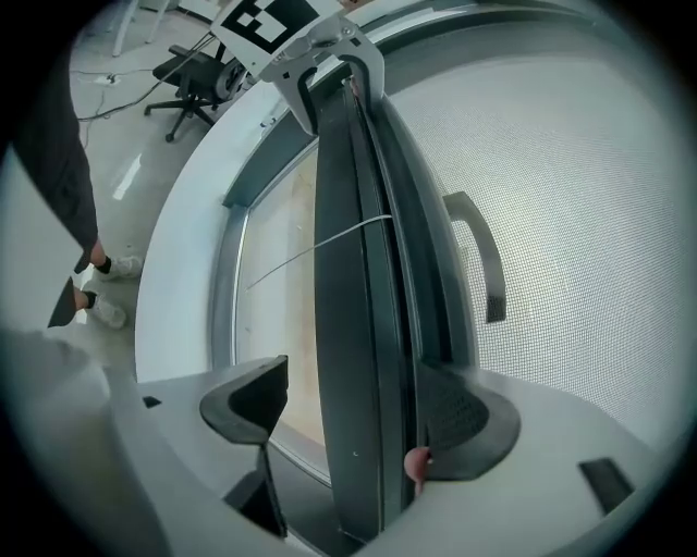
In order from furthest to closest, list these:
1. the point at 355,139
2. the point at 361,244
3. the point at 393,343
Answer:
the point at 355,139, the point at 361,244, the point at 393,343

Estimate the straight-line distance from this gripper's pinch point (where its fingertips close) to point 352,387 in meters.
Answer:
0.041

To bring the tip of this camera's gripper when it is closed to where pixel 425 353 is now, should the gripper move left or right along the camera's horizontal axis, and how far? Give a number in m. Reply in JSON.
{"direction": "right", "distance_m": 0.059}

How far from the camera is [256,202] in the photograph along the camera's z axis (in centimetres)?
61.0

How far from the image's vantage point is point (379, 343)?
111 mm

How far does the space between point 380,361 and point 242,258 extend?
67.1 cm

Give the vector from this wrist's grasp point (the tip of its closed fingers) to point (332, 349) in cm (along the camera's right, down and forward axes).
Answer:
(-1.0, 1.1, 3.6)

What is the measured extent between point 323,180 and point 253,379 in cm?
22.9

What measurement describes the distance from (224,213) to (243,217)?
8.6cm

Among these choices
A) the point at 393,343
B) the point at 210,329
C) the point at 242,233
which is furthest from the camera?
the point at 242,233

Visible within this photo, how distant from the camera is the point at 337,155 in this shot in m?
0.194

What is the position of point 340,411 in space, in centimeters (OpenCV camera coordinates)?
(-1.0, 11.9, 12.4)

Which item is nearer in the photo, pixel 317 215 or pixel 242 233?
pixel 317 215

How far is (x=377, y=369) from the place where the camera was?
10.8cm

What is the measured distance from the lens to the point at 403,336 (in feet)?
0.353

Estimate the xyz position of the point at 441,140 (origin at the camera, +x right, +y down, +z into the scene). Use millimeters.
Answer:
(126, -194, 172)

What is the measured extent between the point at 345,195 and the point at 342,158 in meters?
0.068

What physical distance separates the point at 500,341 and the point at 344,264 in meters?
0.153

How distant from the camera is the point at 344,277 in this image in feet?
0.483

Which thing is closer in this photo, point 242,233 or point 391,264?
point 391,264

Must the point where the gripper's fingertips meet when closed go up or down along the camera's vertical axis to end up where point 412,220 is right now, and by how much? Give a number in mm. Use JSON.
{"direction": "up", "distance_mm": 101}

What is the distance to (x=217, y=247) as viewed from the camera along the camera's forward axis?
1.784ft

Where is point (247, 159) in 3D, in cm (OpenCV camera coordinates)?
(-36.4, -42.1, 44.2)

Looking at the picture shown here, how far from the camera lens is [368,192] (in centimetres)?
14.3

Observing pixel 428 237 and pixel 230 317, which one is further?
pixel 230 317

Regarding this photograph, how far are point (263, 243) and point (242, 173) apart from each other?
0.291m

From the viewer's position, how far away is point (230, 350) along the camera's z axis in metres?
0.463
